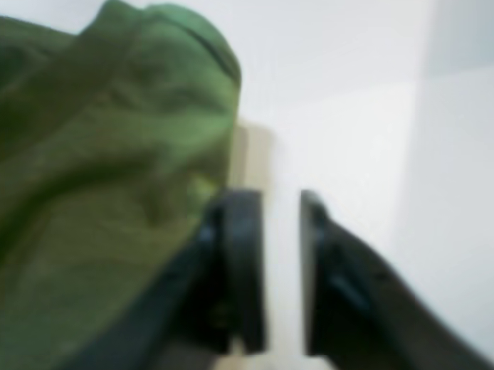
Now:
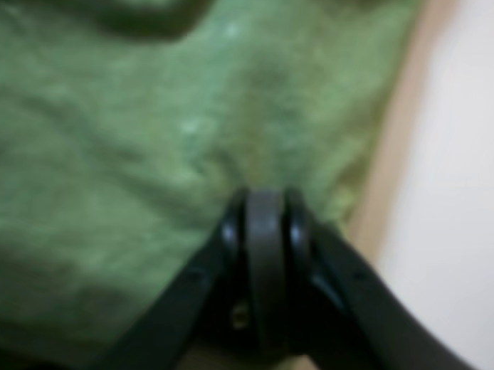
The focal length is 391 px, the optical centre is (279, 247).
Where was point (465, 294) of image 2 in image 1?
out of view
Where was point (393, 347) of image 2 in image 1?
on the gripper
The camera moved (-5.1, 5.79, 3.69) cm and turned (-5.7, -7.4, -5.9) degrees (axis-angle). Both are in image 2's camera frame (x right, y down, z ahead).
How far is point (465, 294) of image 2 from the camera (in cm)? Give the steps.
Match in image 1: out of view, so can't triangulate
Estimated depth ≈ 14.3 cm
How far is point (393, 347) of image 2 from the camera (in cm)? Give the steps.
Match in image 1: it moves with the camera, so can't triangulate
Estimated depth ≈ 6.3 cm
